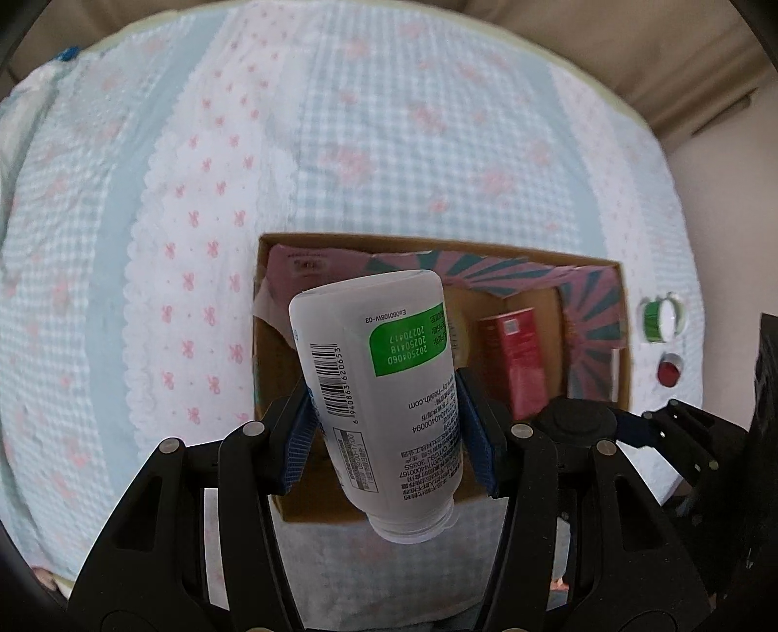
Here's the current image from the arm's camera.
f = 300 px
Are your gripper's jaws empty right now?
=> No, they're holding something.
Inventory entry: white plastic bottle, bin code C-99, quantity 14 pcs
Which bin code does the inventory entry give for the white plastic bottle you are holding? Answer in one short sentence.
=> The bin code for the white plastic bottle is C-99.
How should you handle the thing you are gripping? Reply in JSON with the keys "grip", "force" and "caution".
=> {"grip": "hold it by both sides of its body", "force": "firm but gentle", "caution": "avoid squeezing hard enough to dent it or loosen the cap"}
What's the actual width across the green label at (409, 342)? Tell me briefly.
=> Width-wise, the green label at (409, 342) comes in at 1.5 cm.
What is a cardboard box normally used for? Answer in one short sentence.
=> It is normally used for storing, packing or carrying things.
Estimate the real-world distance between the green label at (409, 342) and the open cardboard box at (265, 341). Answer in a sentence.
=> Between the green label at (409, 342) and the open cardboard box at (265, 341), the distance is 10.7 cm.
